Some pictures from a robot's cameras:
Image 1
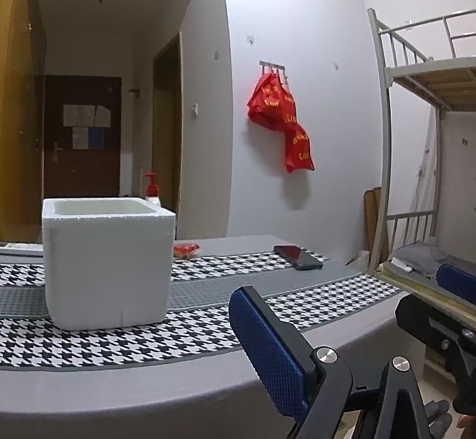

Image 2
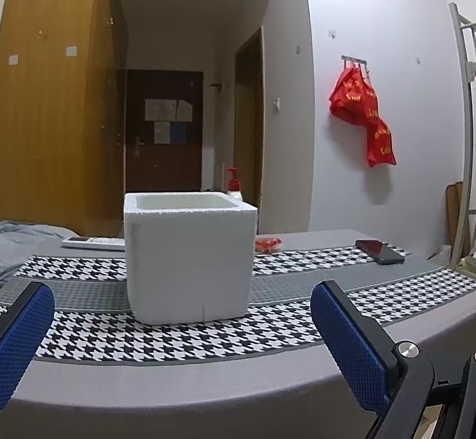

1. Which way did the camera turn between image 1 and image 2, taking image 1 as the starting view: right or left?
left
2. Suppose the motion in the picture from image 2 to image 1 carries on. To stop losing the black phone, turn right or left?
left
